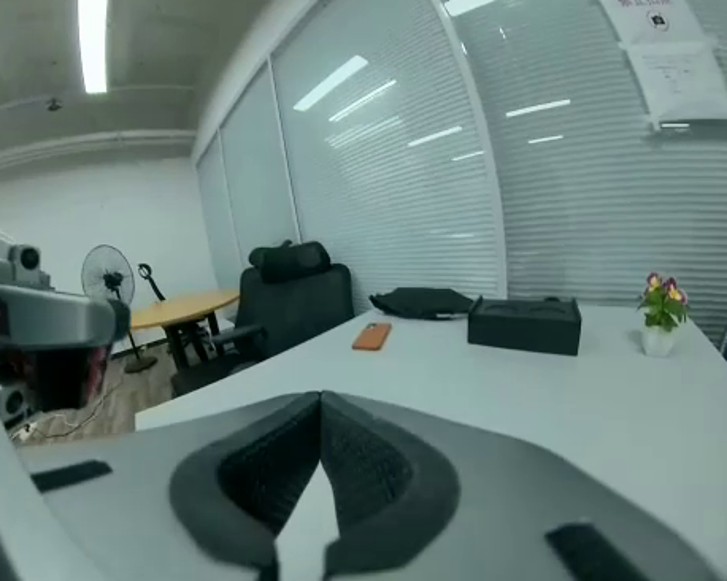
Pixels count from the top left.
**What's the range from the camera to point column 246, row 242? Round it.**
About 190 centimeters

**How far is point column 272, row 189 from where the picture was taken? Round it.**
About 145 centimeters

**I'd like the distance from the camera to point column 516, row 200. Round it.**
About 68 centimeters

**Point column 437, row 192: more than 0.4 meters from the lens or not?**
Yes

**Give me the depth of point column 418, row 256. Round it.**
About 95 centimeters

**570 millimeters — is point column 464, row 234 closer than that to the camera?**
No

